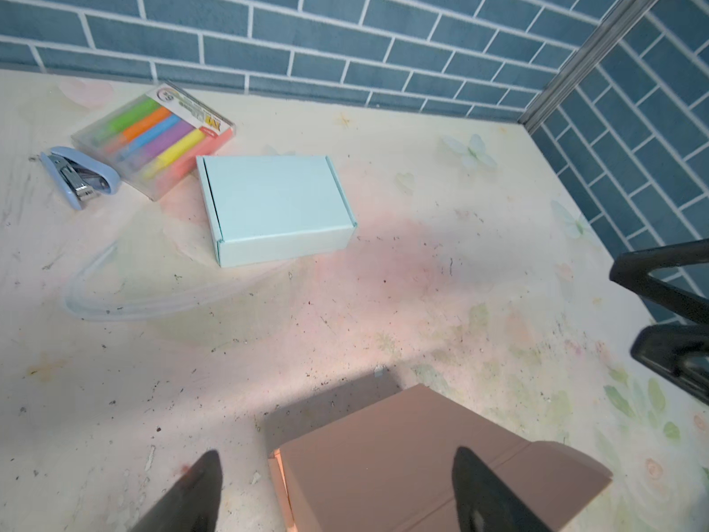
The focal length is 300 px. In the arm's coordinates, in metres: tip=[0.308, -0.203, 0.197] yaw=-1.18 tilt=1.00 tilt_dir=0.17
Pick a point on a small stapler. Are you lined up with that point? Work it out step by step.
Small stapler: pixel (80, 176)
Going straight down, the gripper lands at: (258, 466)
Error right in the picture ≈ -0.199 m
Error up in the picture ≈ 0.234 m
Picture right, in the arm's axes = (cos(yaw), sin(yaw)) = (cos(-1.18), sin(-1.18)) = (0.381, -0.925)
Picture up, in the arm's axes = (-sin(yaw), cos(yaw)) = (0.925, 0.381)
Move = error right × picture right + error up × picture up = -0.199 × (0.381, -0.925) + 0.234 × (0.925, 0.381) = (0.141, 0.273) m
Goal = tip + move = (0.308, -0.203) + (0.141, 0.273) = (0.449, 0.070) m
Length of the move = √(0.141² + 0.273²) = 0.307 m
Lined up (within 0.02 m)? 0.307 ≥ 0.02, so no
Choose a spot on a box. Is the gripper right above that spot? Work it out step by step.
Box: pixel (279, 213)
Going straight down, the gripper lands at: (258, 466)
Error right in the picture ≈ -0.008 m, ignoring height (the point only appears right of the landing spot because of the viewpoint)
Error up in the picture ≈ 0.219 m
Picture right, in the arm's axes = (cos(yaw), sin(yaw)) = (cos(-1.18), sin(-1.18)) = (0.381, -0.925)
Picture up, in the arm's axes = (-sin(yaw), cos(yaw)) = (0.925, 0.381)
Move = error right × picture right + error up × picture up = -0.008 × (0.381, -0.925) + 0.219 × (0.925, 0.381) = (0.200, 0.091) m
Goal = tip + move = (0.308, -0.203) + (0.200, 0.091) = (0.508, -0.112) m
Length of the move = √(0.200² + 0.091²) = 0.220 m
Lined up (within 0.02 m)? 0.220 ≥ 0.02, so no
